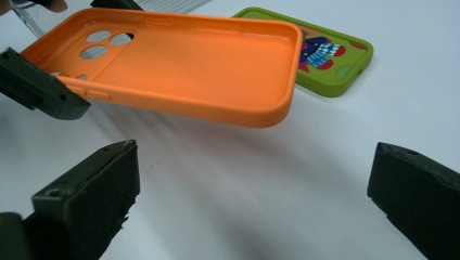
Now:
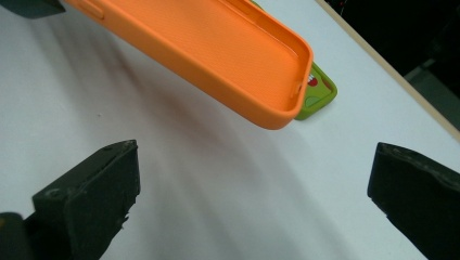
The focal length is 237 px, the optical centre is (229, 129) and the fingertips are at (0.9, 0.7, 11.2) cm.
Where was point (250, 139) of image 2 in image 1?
[287, 134]
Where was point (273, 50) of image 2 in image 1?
[263, 46]
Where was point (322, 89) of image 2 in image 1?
[354, 52]
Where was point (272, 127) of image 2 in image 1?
[271, 120]
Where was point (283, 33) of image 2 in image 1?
[267, 25]
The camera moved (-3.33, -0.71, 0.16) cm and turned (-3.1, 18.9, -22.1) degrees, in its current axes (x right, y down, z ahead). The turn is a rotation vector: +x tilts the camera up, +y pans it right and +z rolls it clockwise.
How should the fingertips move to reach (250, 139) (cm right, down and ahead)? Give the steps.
Match in image 1: (287, 134)
Lens distortion: small
Corrected for the turn = (287, 134) rotated by (3.1, -18.9, 22.1) degrees = (206, 128)
Parallax in x = 206 − 250 = -44 px
Pixels from centre = 206 − 229 = -23 px
Depth = (focal length × move right − pixels from centre × move ahead) / parallax = (237 × (-3.33) − (-23) × 0.16) / (-44) = (-789.21 − (-3.68)) / (-44) = -785.53 / (-44) = 17.9 cm
Right of the camera = (x − centre x) × depth / focal length = (250 − 229) × 17.9 / 237 = 1.6 cm
Down from the camera = (y − centre y) × depth / focal length = (139 − 129) × 17.9 / 237 = 0.8 cm
From the fingertips = (right, down, depth) − fingertips = (1.6, 0.8, 17.9) − (0.9, 0.7, 11.2) = (0.7, 0.1, 6.7) cm
Between the fingers? no
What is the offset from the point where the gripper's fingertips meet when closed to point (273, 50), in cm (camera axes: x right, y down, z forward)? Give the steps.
Match in image 1: (263, 46)
Lens distortion: small
Corrected for the turn = (263, 46) rotated by (3.1, -18.9, 22.1) degrees = (218, 37)
Parallax in x = 218 − 273 = -55 px
Pixels from centre = 218 − 229 = -11 px
Depth = (focal length × move right − pixels from centre × move ahead) / parallax = (237 × (-3.33) − (-11) × 0.16) / (-55) = (-789.21 − (-1.76)) / (-55) = -787.45 / (-55) = 14.3 cm
Right of the camera = (x − centre x) × depth / focal length = (273 − 229) × 14.3 / 237 = 2.7 cm
Down from the camera = (y − centre y) × depth / focal length = (50 − 129) × 14.3 / 237 = -4.8 cm
From the fingertips = (right, down, depth) − fingertips = (2.7, -4.8, 14.3) − (0.9, 0.7, 11.2) = (1.8, -5.5, 3.1) cm
Between the fingers? no
